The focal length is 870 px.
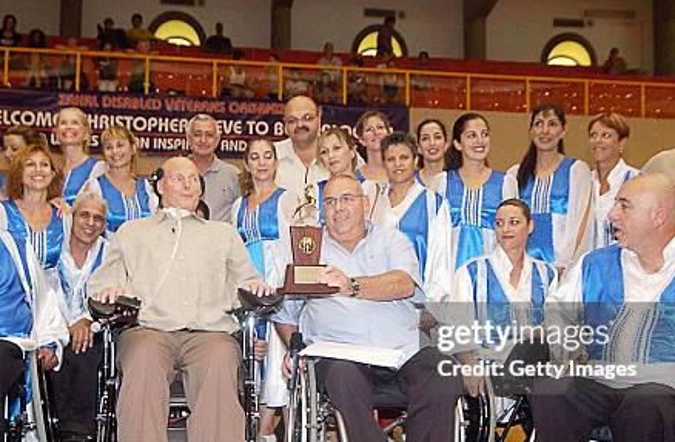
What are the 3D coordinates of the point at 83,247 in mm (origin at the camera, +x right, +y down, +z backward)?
(-1094, 113, -3739)

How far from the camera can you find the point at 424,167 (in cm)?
434

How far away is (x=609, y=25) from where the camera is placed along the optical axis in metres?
14.2

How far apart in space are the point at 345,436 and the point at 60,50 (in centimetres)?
797

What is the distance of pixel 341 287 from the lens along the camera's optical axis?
2882 mm

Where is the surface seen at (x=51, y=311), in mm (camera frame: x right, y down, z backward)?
(-1039, 331, -3142)

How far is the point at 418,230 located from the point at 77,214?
1.43m

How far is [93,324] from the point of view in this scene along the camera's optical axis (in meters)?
3.43

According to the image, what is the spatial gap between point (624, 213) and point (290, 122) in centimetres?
204

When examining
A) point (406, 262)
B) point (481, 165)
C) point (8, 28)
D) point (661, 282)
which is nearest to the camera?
point (661, 282)

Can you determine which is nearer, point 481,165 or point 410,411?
point 410,411

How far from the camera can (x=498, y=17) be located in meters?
14.0

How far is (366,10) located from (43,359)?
37.6 feet

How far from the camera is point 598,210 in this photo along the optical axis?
405 cm

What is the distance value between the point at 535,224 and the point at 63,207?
6.86 feet

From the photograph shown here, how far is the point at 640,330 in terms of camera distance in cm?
252

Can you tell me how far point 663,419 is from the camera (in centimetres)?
225

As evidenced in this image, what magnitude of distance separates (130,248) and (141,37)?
9108 mm

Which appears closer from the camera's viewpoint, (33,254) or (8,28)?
(33,254)

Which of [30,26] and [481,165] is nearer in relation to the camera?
[481,165]

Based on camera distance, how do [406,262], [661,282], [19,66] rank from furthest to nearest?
1. [19,66]
2. [406,262]
3. [661,282]

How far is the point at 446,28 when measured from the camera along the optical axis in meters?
14.0

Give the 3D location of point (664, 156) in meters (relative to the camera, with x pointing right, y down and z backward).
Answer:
(1.58, -0.31, -4.19)
